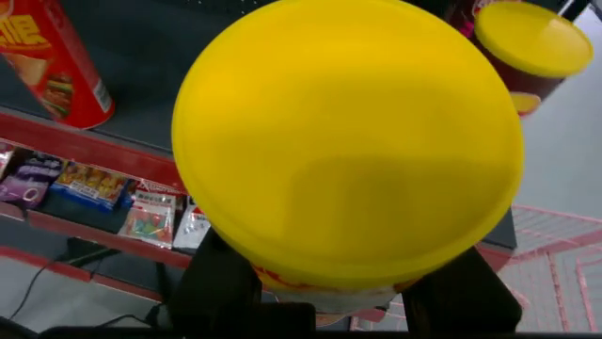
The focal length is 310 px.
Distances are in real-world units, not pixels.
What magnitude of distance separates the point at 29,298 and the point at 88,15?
1.02m

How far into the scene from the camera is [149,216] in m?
0.72

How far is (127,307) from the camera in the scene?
1034mm

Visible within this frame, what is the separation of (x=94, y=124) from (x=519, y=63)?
41.5 centimetres

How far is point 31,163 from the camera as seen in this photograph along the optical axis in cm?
78.8

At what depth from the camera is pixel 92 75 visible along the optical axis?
33.3 cm

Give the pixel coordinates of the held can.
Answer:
(348, 151)

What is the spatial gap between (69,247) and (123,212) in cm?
51.6

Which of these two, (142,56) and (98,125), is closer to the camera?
(98,125)

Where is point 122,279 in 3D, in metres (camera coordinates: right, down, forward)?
(-0.595, 0.365, 1.039)

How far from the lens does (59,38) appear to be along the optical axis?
0.929 feet

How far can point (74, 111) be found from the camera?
338mm

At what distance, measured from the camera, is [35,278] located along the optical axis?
1.05 metres

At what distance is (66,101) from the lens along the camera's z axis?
1.064ft

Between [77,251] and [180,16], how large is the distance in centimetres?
94.4

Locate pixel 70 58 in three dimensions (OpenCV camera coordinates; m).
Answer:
(-0.223, -0.110, 0.299)

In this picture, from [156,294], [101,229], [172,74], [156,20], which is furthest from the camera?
[156,294]

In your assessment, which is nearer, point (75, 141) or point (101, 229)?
point (75, 141)
